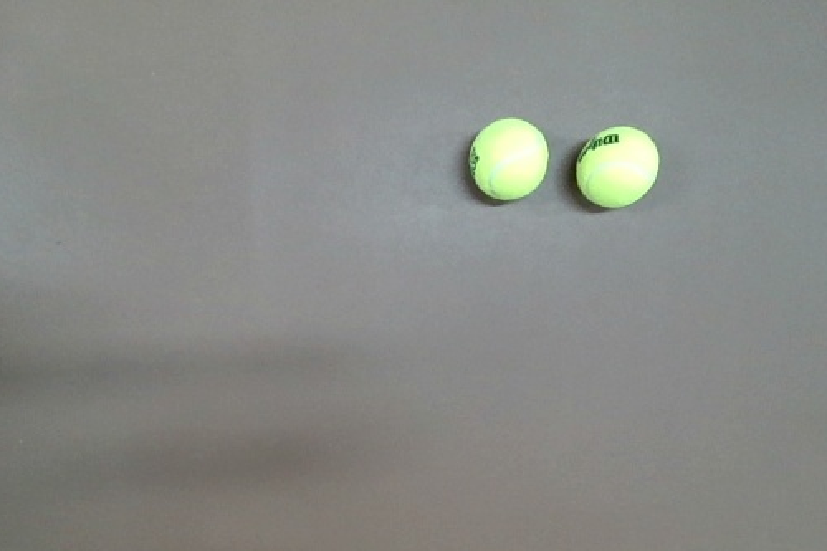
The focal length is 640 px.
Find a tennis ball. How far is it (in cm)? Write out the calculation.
Pixel: (508, 151)
Edge pixels: (508, 118), (508, 199)
Span in the image = 199 - 118 = 81 px
True span ≈ 6.7 cm
Distance from the camera = focal length × true span / span in the image = 640 × 6.7 / 81 = 52.9 cm
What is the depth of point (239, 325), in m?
0.621
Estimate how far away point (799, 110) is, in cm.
57.8
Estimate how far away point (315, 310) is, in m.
0.618
